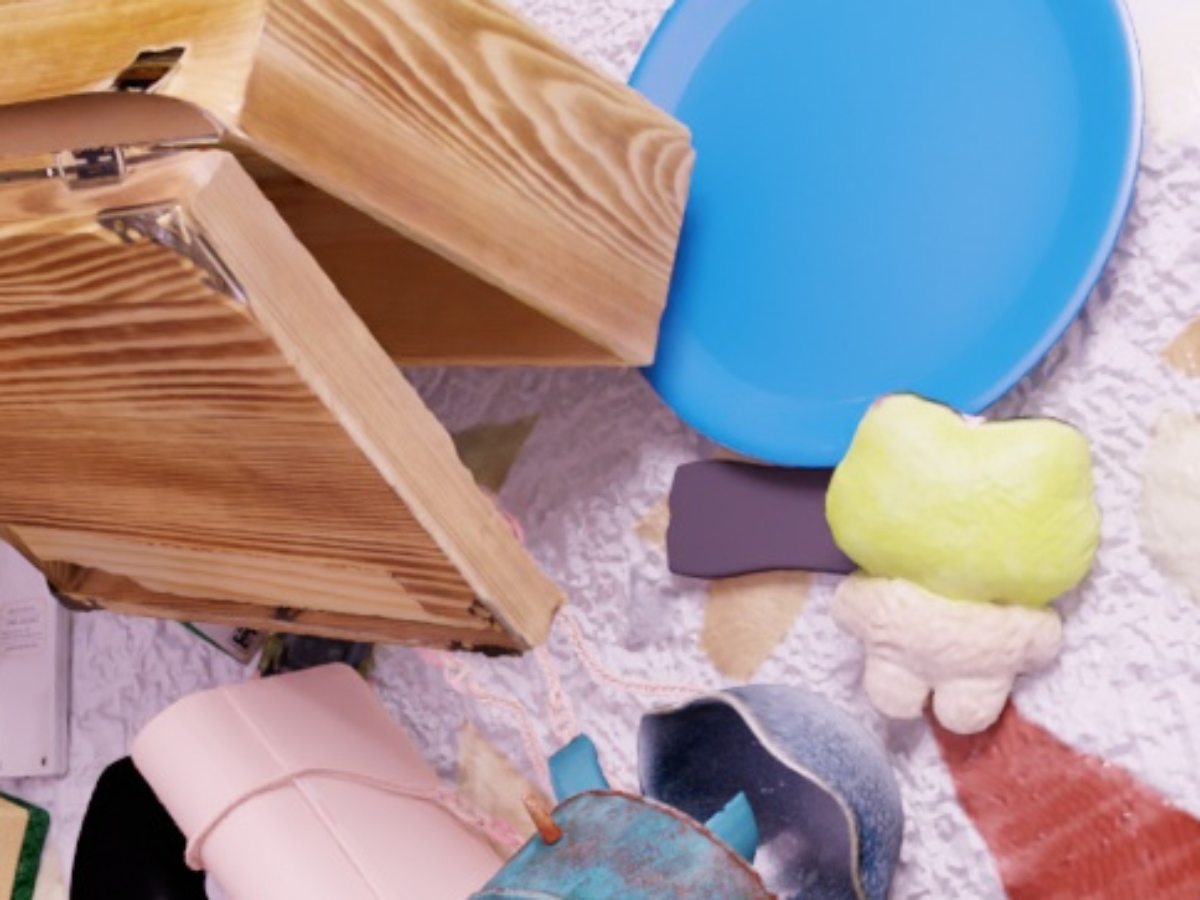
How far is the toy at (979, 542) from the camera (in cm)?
78.4
